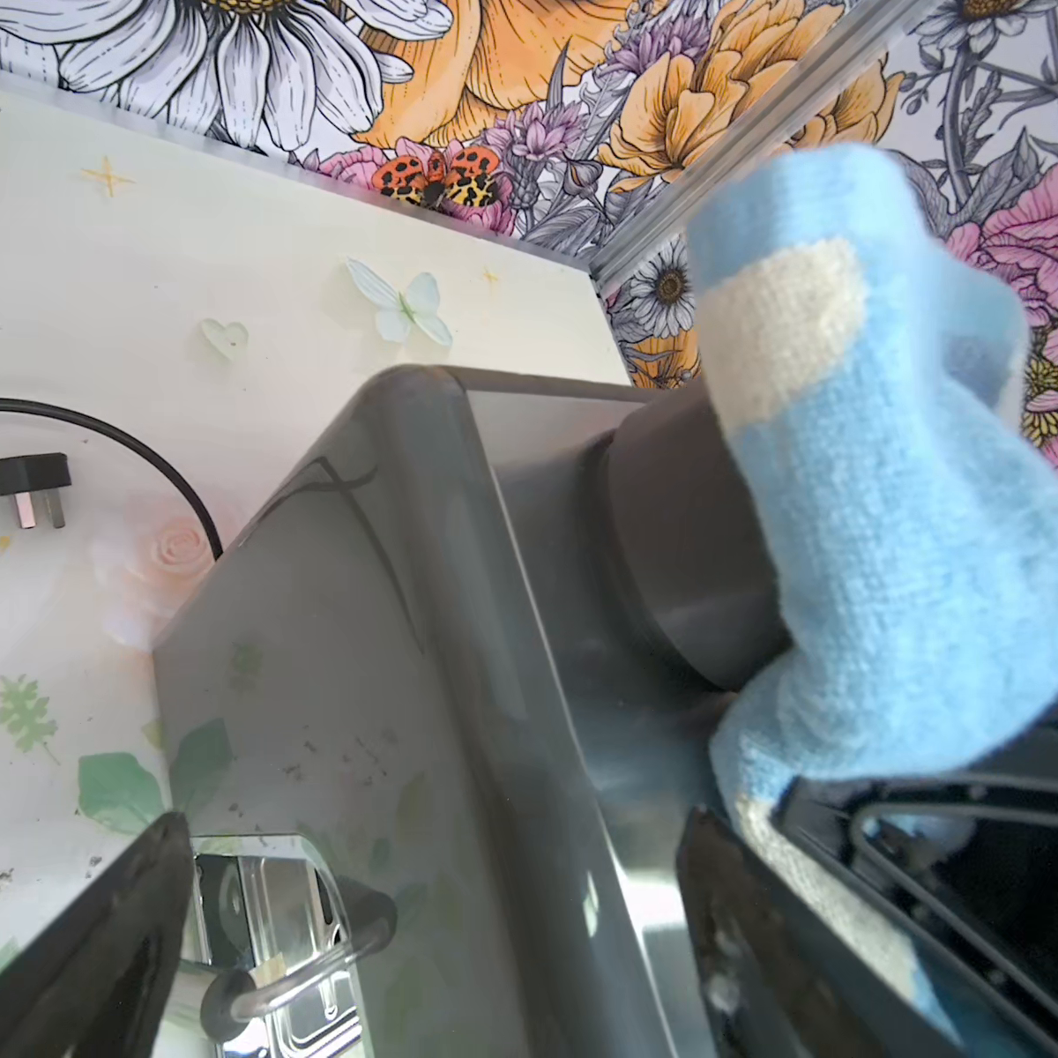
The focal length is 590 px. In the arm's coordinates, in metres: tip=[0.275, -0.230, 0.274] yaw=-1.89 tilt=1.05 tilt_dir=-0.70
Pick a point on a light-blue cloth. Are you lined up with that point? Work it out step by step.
Light-blue cloth: at (940, 553)
Where the gripper would land if lowered straight down: (145, 838)
Error right in the picture ≈ 0.048 m
Error up in the picture ≈ 0.037 m
Picture right, in the arm's axes = (cos(yaw), sin(yaw)) = (cos(-1.89), sin(-1.89)) = (-0.314, -0.949)
Picture up, in the arm's axes = (-sin(yaw), cos(yaw)) = (0.949, -0.314)
Move = error right × picture right + error up × picture up = 0.048 × (-0.314, -0.949) + 0.037 × (0.949, -0.314) = (0.020, -0.057) m
New position = tip + move = (0.275, -0.230) + (0.020, -0.057) = (0.295, -0.287) m
Length of the move = √(0.020² + (-0.057)²) = 0.060 m
Lined up (within 0.02 m)? 0.060 ≥ 0.02, so no
